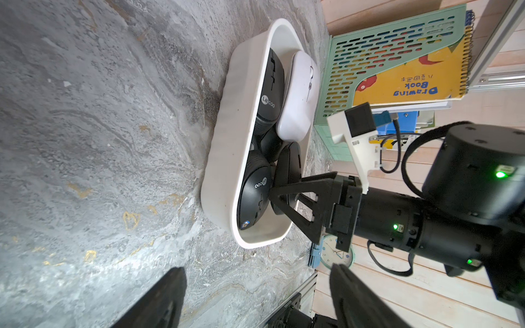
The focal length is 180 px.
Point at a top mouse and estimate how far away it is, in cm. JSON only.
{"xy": [272, 92], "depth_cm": 20.7}
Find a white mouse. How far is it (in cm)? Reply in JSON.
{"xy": [301, 93], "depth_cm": 24.6}
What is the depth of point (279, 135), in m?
0.24
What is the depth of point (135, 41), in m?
0.14
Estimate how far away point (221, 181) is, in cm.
18.5
